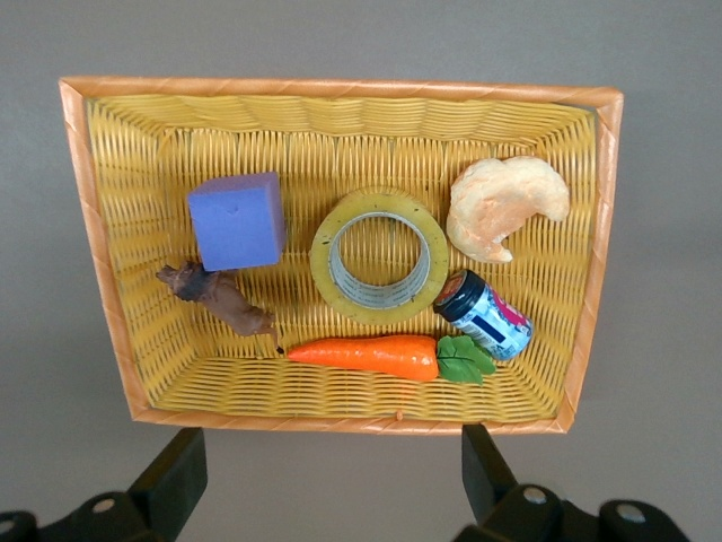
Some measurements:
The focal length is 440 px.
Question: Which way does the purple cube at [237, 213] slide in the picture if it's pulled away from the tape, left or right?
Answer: left

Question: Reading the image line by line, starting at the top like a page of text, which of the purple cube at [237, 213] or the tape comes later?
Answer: the tape

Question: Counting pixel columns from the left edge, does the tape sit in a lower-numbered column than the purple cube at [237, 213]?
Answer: no

